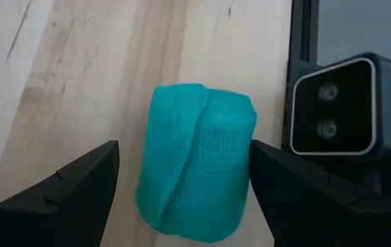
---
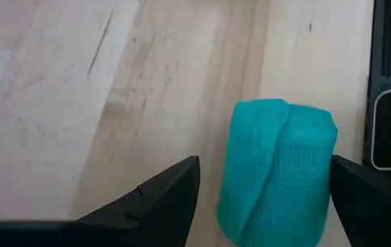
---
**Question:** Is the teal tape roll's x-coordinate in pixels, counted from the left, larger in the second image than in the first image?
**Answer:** yes

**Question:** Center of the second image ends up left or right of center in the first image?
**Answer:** left

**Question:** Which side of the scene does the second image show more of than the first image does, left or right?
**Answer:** left

